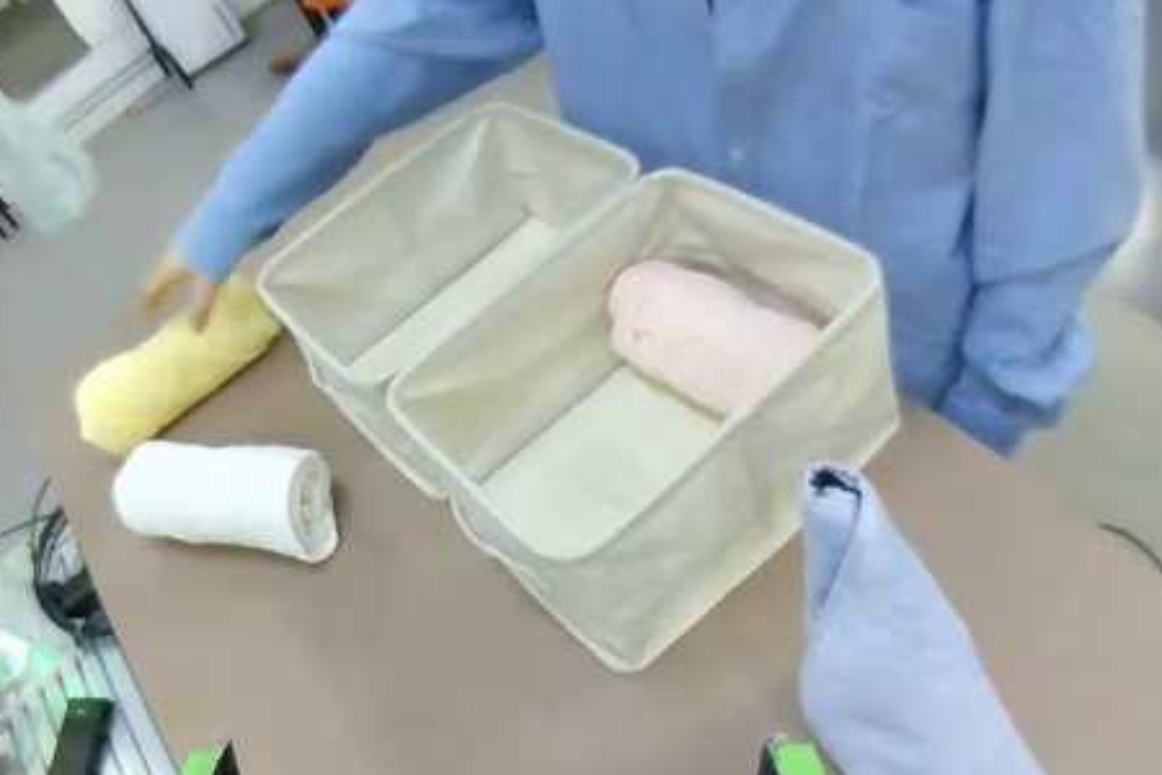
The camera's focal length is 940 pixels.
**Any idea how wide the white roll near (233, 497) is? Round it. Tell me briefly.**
Probably around 3 inches.

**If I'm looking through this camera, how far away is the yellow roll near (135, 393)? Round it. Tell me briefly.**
I'd say 35 inches.

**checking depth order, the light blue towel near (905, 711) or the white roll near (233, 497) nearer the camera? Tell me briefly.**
Pretty sure it's the light blue towel.

